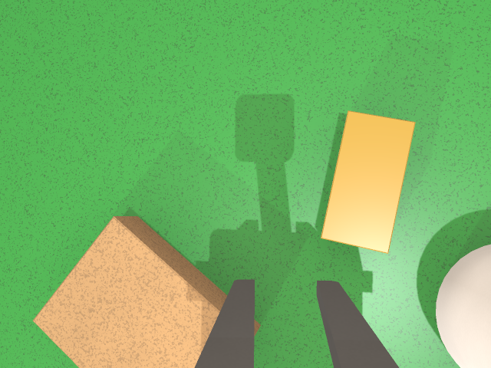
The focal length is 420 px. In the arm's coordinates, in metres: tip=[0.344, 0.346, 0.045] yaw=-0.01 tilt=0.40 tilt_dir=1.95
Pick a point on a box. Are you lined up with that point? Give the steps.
Box: at (132, 303)
Where the gripper would land: (301, 257)
Error right in the image ≈ -0.085 m
Error up in the image ≈ -0.024 m
Image right, in the arm's axes = (cos(yaw), sin(yaw)) = (cos(-0.01), sin(-0.01)) = (1.000, -0.010)
Image up, in the arm's axes = (-sin(yaw), cos(yaw)) = (0.010, 1.000)
Move = error right × image right + error up × image up = -0.085 × (1.000, -0.010) + (-0.024) × (0.010, 1.000) = (-0.085, -0.023) m
New position = tip + move = (0.344, 0.346) + (-0.085, -0.023) = (0.259, 0.323) m
Length of the move = √((-0.085)² + (-0.023)²) = 0.088 m
Lined up (within 0.02 m)? 0.088 ≥ 0.02, so no
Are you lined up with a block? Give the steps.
Block: at (367, 181)
Where the gripper would land: (301, 257)
Error right in the image ≈ 0.034 m
Error up in the image ≈ 0.040 m
Image right, in the arm's axes = (cos(yaw), sin(yaw)) = (cos(-0.01), sin(-0.01)) = (1.000, -0.010)
Image up, in the arm's axes = (-sin(yaw), cos(yaw)) = (0.010, 1.000)
Move = error right × image right + error up × image up = 0.034 × (1.000, -0.010) + 0.040 × (0.010, 1.000) = (0.034, 0.040) m
New position = tip + move = (0.344, 0.346) + (0.034, 0.040) = (0.378, 0.386) m
Length of the move = √(0.034² + 0.040²) = 0.052 m
Lined up (within 0.02 m)? 0.052 ≥ 0.02, so no
